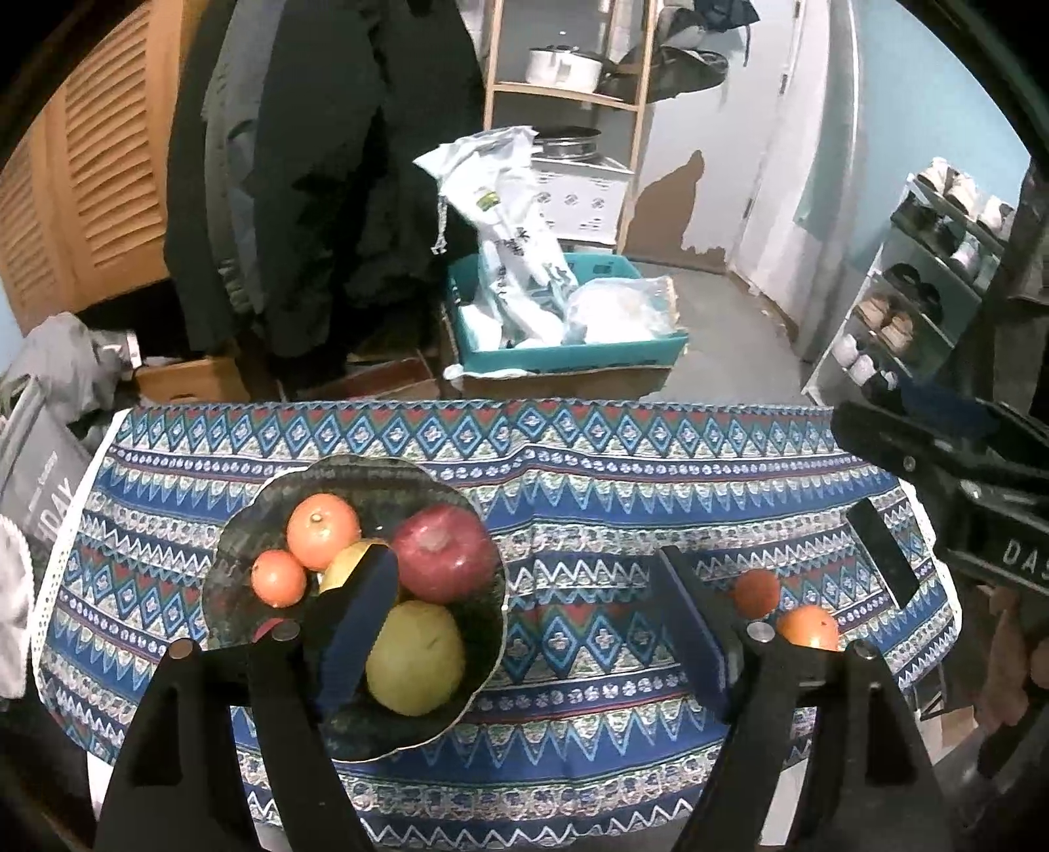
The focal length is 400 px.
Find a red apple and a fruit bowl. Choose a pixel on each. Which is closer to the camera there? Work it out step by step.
Red apple: at (446, 551), depth: about 24.4 cm
Fruit bowl: at (387, 492), depth: about 32.2 cm
Depths: 24.4 < 32.2
Closer: red apple
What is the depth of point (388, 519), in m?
0.319
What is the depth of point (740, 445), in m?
0.425
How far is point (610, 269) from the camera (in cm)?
73.8
